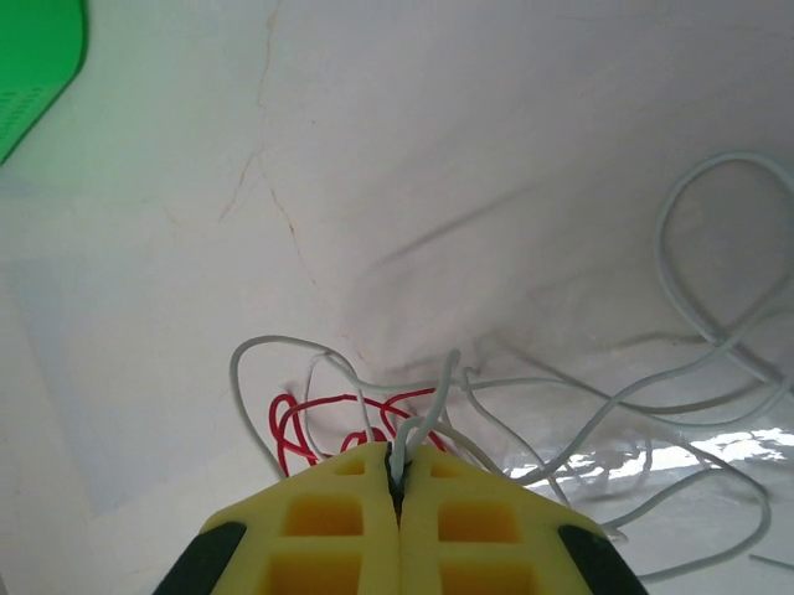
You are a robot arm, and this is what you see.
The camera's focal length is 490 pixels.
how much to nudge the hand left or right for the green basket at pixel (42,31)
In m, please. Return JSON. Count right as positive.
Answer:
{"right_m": -0.170}
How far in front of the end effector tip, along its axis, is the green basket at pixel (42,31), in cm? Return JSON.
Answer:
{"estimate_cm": 19.0}
